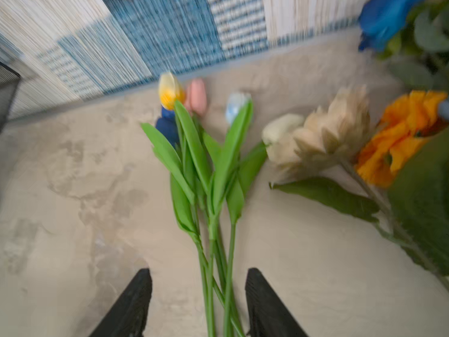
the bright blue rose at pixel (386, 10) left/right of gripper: Right
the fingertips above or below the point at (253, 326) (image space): Above
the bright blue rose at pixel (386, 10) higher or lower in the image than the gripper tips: Higher
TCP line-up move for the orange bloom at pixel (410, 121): Right: 15.7 centimeters, then up: 4.8 centimeters
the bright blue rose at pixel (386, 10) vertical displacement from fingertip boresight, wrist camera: Up: 12.3 centimeters
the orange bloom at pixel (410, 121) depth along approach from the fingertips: 8.4 centimeters
